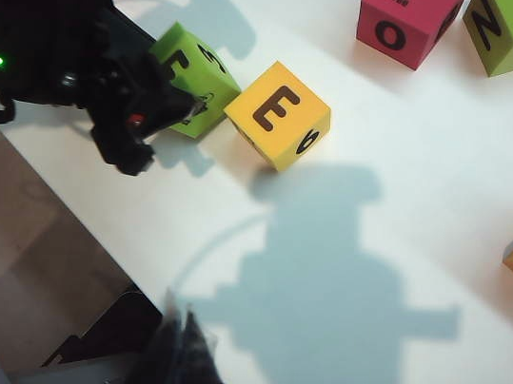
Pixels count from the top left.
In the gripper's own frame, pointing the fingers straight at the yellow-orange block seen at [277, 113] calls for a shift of 0.041 m to the right and 0.042 m down.
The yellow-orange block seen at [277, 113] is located 0.201 m from the end effector's fingertips.
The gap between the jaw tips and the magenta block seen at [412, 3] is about 0.260 m.
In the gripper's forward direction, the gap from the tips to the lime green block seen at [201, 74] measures 0.205 m.
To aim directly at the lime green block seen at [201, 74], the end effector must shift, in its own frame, down.
